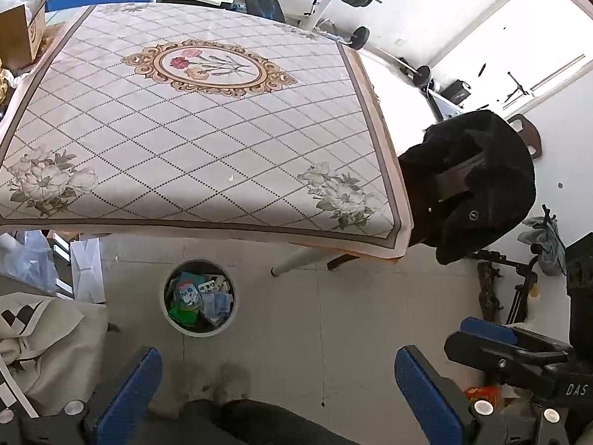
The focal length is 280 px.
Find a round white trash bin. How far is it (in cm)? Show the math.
Location: (199, 299)
Edge pixels: (162, 298), (235, 298)
Span in the image = 235 - 162 = 73 px
Actual span ≈ 23.0 cm
Depth = focal length * actual span / span in the image = 280 * 23.0 / 73 = 88.2 cm
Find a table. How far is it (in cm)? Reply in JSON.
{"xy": [201, 136], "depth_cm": 44.6}
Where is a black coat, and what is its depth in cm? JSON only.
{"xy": [473, 183], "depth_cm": 89.4}
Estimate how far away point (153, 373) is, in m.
0.10
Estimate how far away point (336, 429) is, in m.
1.14
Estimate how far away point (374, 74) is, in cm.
208.1
